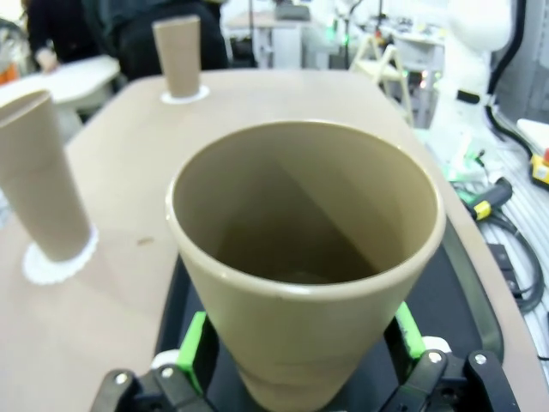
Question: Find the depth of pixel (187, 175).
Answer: It's roughly 9.0 centimeters from the lens.

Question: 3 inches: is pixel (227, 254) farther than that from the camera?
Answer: Yes.

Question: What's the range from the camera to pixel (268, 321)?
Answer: The camera is 7.3 centimeters from pixel (268, 321).

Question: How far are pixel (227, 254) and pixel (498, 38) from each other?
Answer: Approximately 61.1 centimeters.

